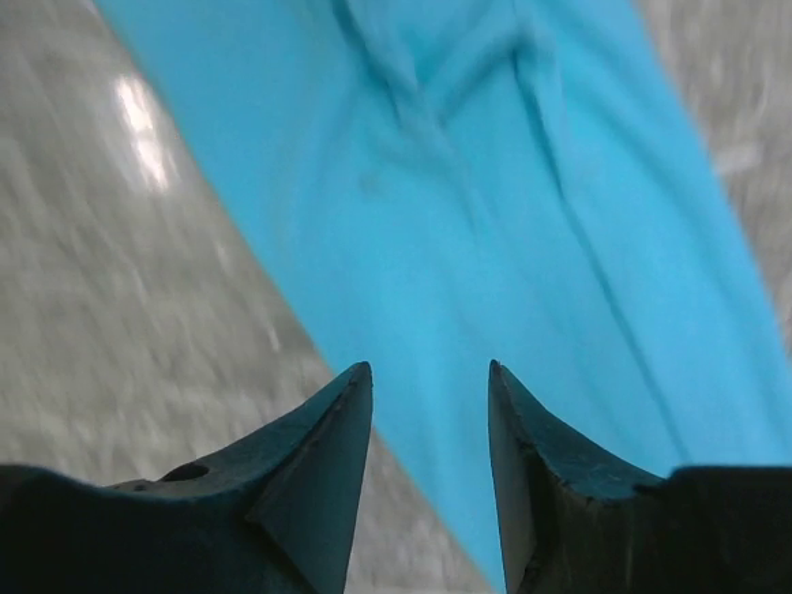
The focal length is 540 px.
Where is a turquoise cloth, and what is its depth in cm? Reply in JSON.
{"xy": [461, 170], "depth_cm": 26.6}
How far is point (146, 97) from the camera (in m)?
0.239
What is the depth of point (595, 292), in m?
0.294
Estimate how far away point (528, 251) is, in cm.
28.2
